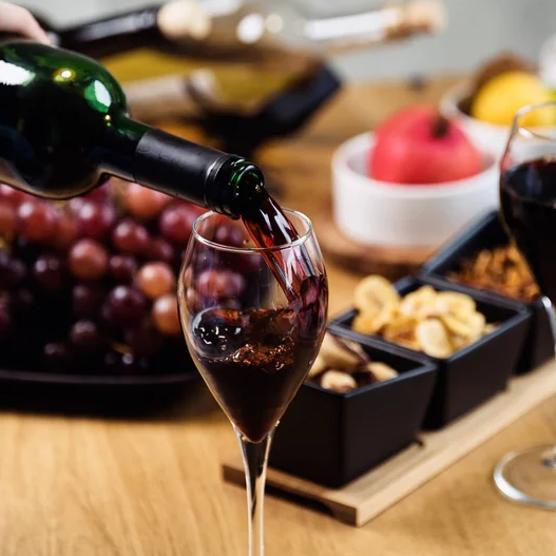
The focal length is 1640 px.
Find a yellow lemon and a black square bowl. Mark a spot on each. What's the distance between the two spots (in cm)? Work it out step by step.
Yellow lemon: pixel (514, 99), depth ~ 124.1 cm
Black square bowl: pixel (464, 364), depth ~ 92.7 cm
Offset across the image ~ 19.6 cm
Depth offset = 124.1 - 92.7 = 31.4 cm
Total distance = sqrt(offset across the image**2 + depth offset**2) = sqrt(19.6**2 + 31.4**2) = 37.0 cm
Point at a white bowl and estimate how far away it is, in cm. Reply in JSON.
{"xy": [403, 202], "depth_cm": 112.8}
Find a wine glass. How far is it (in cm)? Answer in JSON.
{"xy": [251, 333], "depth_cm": 76.9}
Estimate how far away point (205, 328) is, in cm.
77.4
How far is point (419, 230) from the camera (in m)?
1.134
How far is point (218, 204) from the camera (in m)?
0.751
